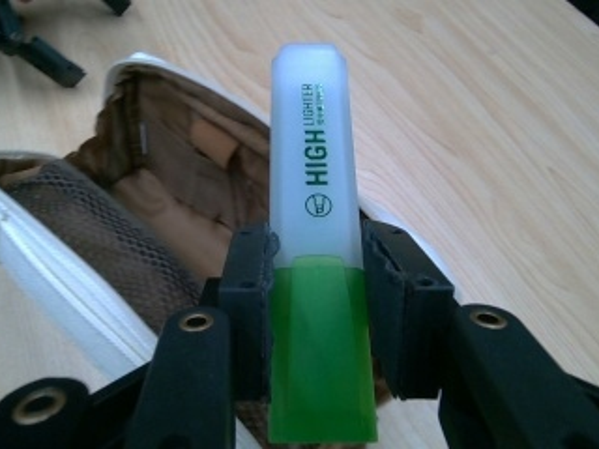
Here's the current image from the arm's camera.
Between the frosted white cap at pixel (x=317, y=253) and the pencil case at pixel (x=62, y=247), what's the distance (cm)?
11.0 cm
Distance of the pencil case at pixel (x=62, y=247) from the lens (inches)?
6.0 in
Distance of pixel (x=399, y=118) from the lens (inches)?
13.0 in
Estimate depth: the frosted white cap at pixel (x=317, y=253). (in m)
0.097 m
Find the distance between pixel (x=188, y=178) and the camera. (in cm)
23.8 cm
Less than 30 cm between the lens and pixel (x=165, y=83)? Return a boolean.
true
